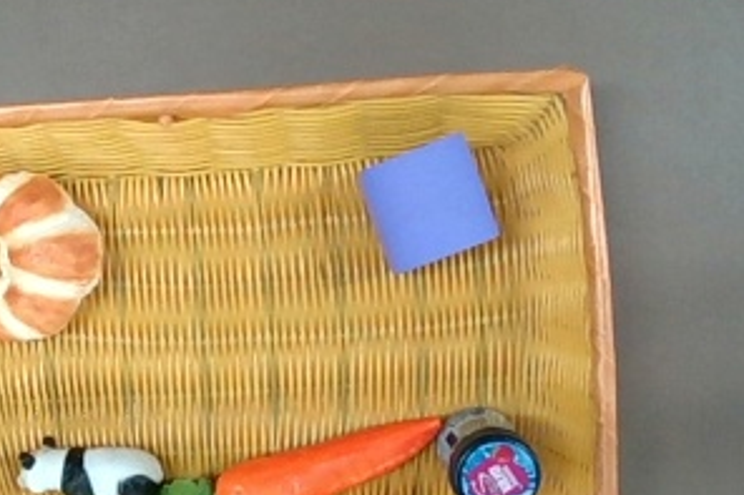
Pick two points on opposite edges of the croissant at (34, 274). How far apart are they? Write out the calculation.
Actual size ≈ 9.6 cm
Edges: (30, 174), (38, 337)
Size in pixels = √((38 − 30)² + (337 − 174)²) = 163 px
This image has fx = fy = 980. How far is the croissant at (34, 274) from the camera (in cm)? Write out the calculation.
Depth = focal length × actual size ÷ size in pixels = 980 × 9.6 ÷ 163 = 57.7 cm
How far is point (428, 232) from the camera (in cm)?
52.8
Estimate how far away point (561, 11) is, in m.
0.577
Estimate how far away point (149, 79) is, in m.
0.594
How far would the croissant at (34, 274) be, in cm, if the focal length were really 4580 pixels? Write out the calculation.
Depth = focal length × actual size ÷ size in pixels = 4580 × 9.6 ÷ 163 = 269.7 cm
